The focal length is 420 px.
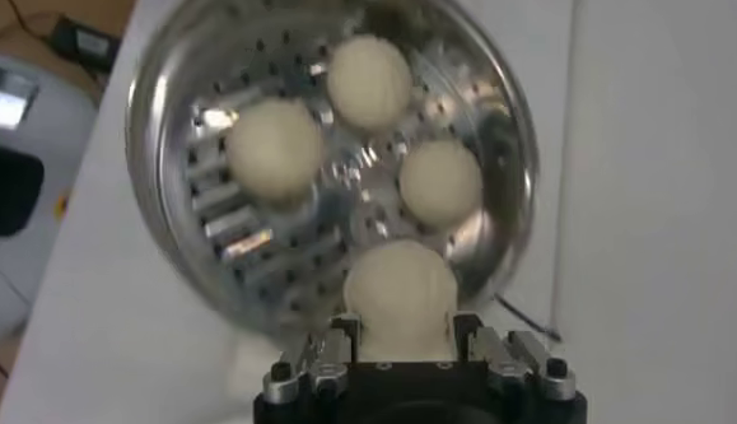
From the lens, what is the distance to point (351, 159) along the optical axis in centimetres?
36.5

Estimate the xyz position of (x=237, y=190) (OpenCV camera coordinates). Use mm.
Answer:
(-102, -17, 334)

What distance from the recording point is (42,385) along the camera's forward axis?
1.304 ft

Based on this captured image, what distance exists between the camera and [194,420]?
0.422 meters

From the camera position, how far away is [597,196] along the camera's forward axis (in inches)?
21.92

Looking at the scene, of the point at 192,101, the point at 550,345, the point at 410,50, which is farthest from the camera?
the point at 550,345

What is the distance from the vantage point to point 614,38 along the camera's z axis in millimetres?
610

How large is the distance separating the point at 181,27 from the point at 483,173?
0.252 metres

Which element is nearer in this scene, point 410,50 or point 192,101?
point 192,101

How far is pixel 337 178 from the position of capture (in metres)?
0.360

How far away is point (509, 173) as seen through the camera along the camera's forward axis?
333 mm

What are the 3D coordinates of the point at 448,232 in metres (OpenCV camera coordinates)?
(0.068, 0.017, 0.354)

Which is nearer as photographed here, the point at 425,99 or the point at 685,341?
the point at 425,99

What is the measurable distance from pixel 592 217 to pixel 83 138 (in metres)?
0.991

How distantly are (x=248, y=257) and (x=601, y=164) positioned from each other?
484 millimetres

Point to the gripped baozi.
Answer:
(399, 290)

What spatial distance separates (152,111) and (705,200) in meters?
0.716

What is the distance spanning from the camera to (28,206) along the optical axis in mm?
865
